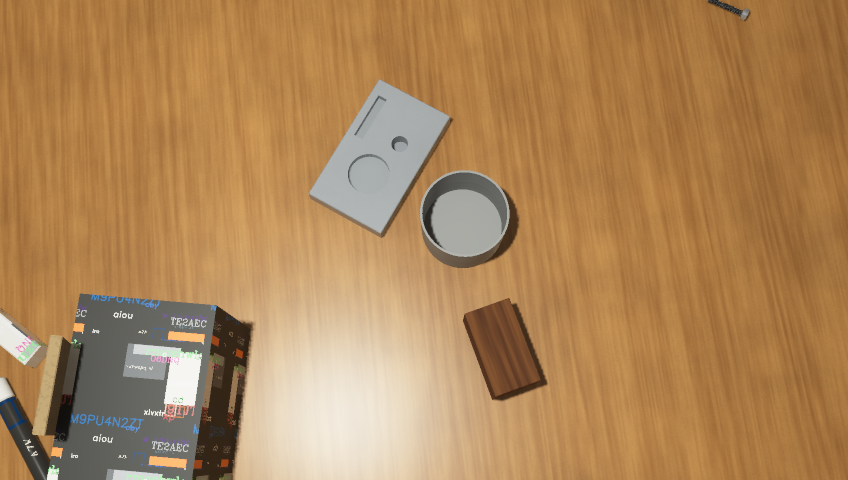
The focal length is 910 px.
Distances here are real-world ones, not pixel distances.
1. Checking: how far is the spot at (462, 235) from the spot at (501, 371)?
88 millimetres
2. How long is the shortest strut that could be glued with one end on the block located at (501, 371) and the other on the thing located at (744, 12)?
233 millimetres
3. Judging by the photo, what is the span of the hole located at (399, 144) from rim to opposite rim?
10 millimetres
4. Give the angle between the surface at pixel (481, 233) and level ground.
0°
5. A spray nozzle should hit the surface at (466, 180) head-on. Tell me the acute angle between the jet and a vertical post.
89°
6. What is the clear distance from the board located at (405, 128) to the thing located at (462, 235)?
14 millimetres
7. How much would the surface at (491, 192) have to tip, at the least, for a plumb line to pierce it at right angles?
89°
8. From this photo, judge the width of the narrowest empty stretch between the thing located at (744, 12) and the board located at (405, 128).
181 millimetres
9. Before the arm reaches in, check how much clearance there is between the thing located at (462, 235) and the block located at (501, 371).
27 millimetres
